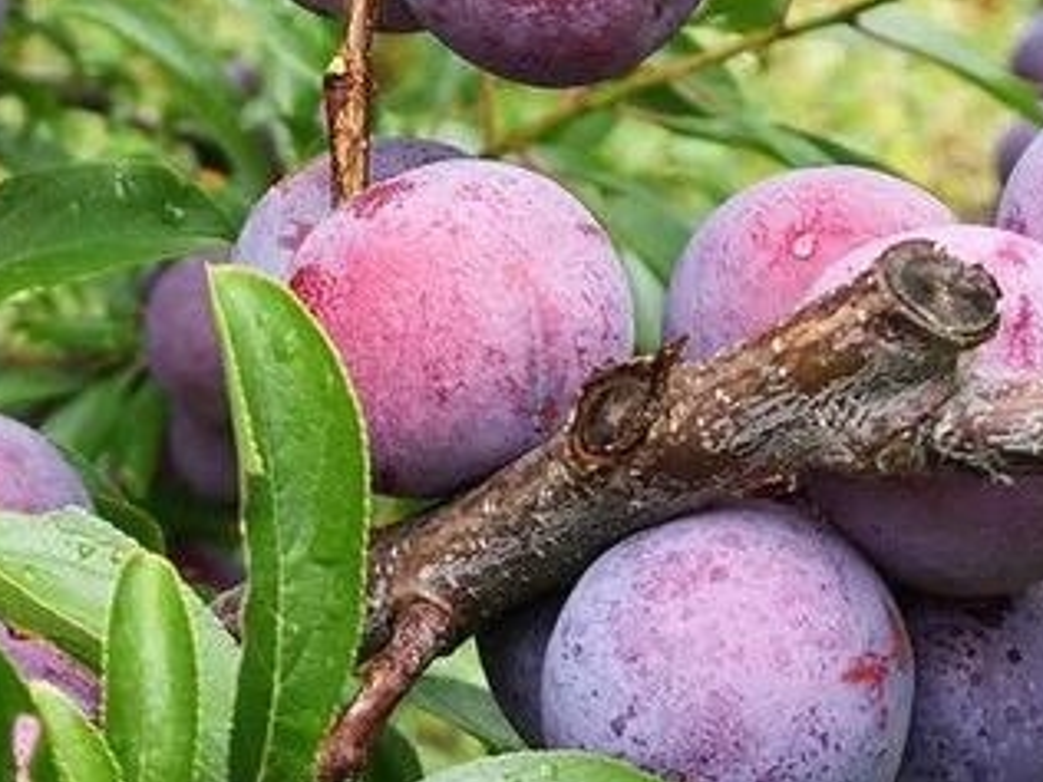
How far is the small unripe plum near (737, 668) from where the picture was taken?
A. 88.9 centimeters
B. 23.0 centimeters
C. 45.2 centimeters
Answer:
C.
